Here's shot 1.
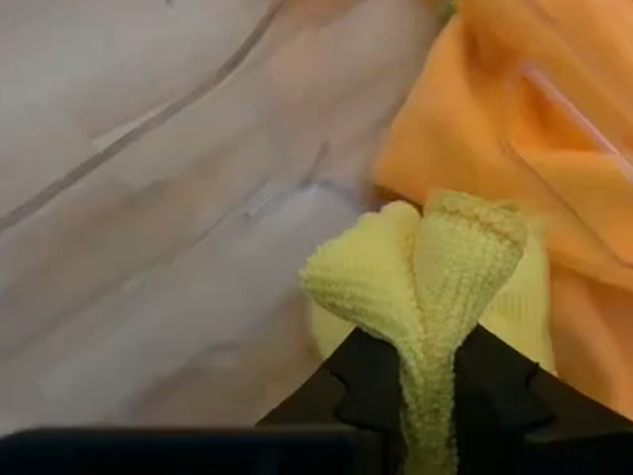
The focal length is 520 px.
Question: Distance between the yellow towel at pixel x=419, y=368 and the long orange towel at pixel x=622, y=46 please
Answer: roughly 0.165 m

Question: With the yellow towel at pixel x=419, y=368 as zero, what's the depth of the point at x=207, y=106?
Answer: roughly 0.121 m

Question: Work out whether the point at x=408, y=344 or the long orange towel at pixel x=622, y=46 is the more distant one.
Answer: the long orange towel at pixel x=622, y=46

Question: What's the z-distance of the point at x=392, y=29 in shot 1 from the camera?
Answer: roughly 0.237 m

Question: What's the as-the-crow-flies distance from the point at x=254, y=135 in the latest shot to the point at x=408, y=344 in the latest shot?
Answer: roughly 0.139 m

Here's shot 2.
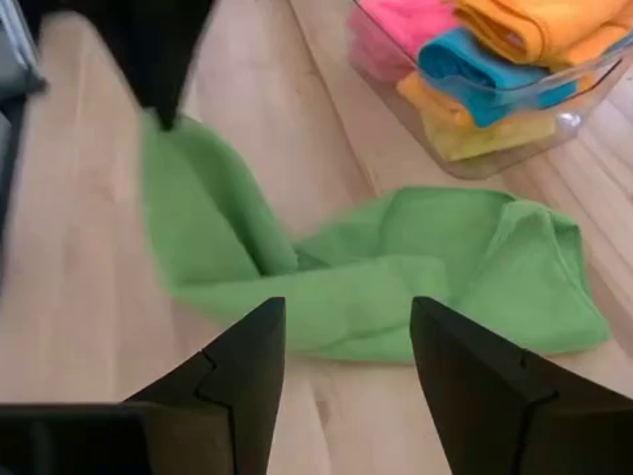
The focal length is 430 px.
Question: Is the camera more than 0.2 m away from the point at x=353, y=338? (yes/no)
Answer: yes

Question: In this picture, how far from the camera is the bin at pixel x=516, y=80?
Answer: roughly 0.298 m

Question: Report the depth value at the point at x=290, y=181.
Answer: roughly 0.402 m

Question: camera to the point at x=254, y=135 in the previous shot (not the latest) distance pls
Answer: roughly 0.206 m

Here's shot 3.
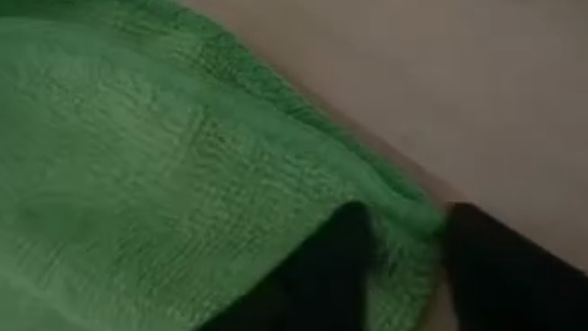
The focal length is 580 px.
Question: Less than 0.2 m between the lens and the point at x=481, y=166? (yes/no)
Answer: yes

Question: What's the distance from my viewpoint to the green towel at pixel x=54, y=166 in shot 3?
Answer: roughly 0.144 m

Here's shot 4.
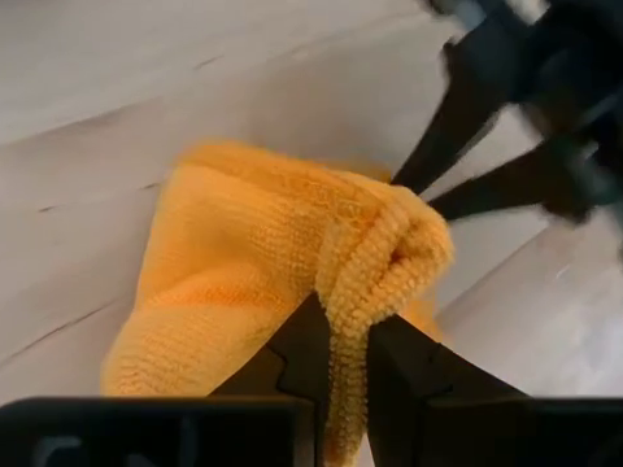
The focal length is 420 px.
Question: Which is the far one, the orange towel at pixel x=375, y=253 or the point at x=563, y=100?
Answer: the point at x=563, y=100

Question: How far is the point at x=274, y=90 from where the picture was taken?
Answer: roughly 0.186 m

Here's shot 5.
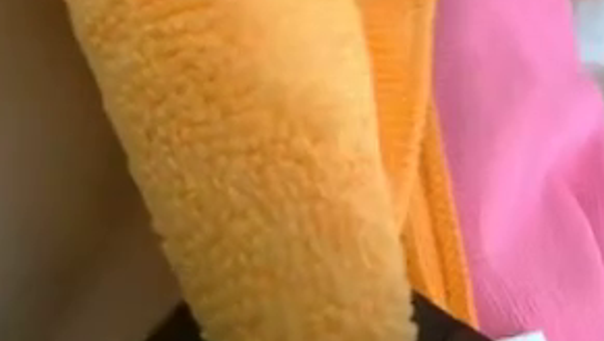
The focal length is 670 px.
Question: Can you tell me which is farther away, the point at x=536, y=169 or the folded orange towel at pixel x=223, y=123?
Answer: the point at x=536, y=169

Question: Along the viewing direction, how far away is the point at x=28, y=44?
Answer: roughly 0.099 m

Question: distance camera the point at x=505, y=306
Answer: roughly 0.158 m

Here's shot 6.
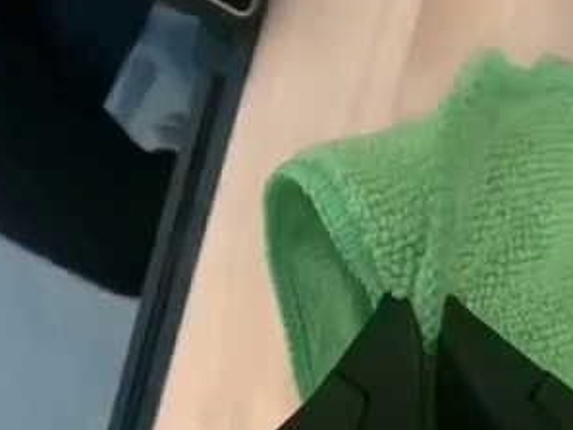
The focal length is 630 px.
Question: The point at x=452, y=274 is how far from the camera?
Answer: roughly 0.117 m

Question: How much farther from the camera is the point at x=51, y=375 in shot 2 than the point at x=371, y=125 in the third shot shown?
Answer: 0.205 m

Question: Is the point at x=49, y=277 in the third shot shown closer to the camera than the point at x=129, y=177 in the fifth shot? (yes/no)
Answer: no

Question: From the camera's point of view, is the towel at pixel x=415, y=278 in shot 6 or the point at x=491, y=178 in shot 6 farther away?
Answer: the point at x=491, y=178 in shot 6

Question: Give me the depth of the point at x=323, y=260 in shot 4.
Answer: roughly 0.101 m

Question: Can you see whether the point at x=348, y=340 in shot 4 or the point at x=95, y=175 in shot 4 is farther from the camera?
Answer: the point at x=95, y=175 in shot 4

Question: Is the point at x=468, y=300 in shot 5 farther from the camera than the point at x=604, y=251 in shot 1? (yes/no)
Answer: no

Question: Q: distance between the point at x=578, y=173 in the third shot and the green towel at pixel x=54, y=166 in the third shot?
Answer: roughly 0.115 m

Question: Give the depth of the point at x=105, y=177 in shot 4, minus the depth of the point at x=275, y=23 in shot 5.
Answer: 0.070 m

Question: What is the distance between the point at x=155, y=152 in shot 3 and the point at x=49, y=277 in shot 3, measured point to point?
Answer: roughly 0.037 m

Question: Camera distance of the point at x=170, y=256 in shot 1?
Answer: roughly 0.185 m

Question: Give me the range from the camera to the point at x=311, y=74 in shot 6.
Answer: roughly 0.214 m

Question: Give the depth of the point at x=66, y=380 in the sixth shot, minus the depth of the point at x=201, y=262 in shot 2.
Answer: 1.055 m

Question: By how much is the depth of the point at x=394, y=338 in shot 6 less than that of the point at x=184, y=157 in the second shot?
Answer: 0.164 m

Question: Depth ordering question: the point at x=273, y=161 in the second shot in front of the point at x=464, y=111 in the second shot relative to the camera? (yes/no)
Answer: no

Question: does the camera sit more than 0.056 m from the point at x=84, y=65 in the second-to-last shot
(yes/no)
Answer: yes

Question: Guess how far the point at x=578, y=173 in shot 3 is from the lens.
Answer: roughly 0.095 m

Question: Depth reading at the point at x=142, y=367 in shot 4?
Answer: roughly 0.115 m

